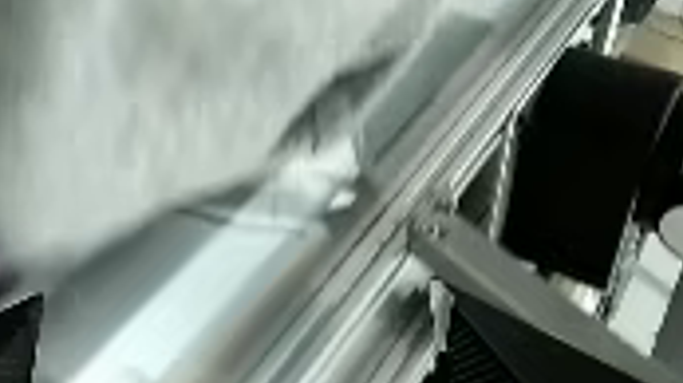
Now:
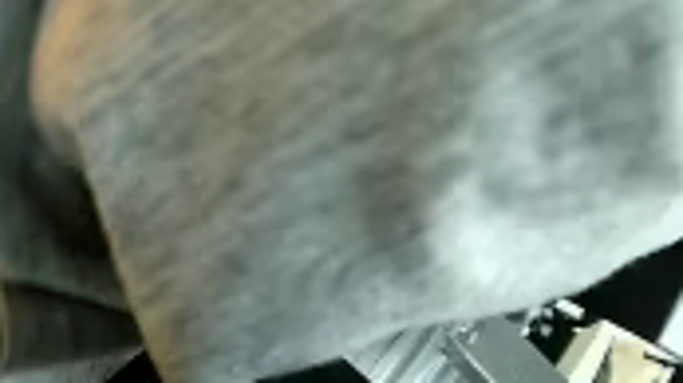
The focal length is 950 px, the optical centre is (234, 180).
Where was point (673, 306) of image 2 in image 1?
[621, 238]
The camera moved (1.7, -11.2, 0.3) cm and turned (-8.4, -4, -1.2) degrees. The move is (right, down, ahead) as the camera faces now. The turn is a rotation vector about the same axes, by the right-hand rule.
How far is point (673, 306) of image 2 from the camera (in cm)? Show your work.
Same point in image 1: (621, 238)
Lens distortion: small
With the camera's turn undone = (621, 238) rotated by (8.4, 4, 1.2) degrees = (701, 107)
Parallax in y = 107 - 306 = -199 px
Pixels from centre = 107 - 180 = -73 px
Depth = (focal length * move down - pixels from centre * move ahead) / parallax = (950 * (-11.2) - (-73) * 0.3) / (-199) = (-10640 - (-21.9)) / (-199) = -10618.1 / (-199) = 53.4 cm
